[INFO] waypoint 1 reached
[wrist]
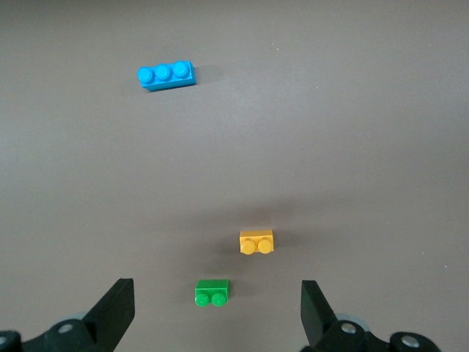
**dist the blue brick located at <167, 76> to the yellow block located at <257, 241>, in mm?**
340 mm.

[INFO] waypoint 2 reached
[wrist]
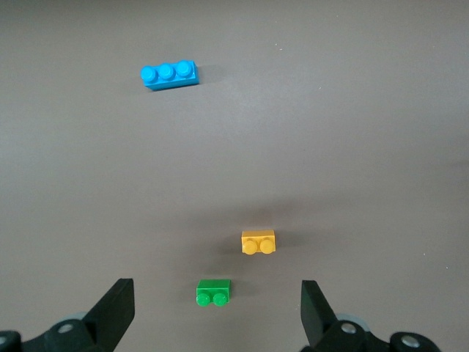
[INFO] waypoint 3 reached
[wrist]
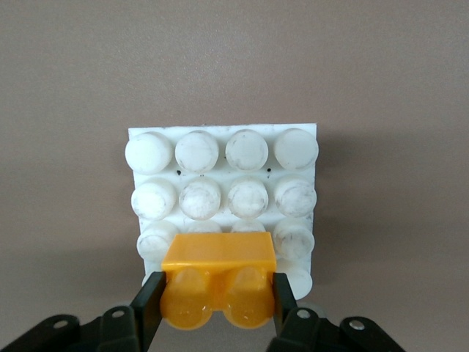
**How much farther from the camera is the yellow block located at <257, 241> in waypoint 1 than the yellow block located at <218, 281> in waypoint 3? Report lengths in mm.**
388 mm.

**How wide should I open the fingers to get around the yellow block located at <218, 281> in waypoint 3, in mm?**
54 mm.

